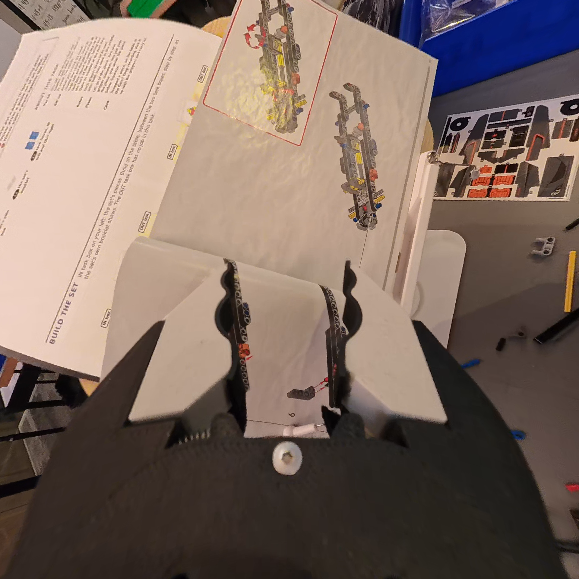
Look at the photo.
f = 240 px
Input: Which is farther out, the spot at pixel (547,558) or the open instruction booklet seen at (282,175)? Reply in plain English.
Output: Looks like the open instruction booklet seen at (282,175).
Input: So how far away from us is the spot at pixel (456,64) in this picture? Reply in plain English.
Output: Somewhere near 362mm.
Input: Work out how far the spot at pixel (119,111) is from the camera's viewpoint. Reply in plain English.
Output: I'd estimate 194mm.
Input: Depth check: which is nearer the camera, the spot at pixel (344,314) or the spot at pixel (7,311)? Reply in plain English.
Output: I'd say the spot at pixel (344,314).
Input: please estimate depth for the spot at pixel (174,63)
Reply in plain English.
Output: Maybe 197mm.
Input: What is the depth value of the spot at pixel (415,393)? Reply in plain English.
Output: Close to 65mm.
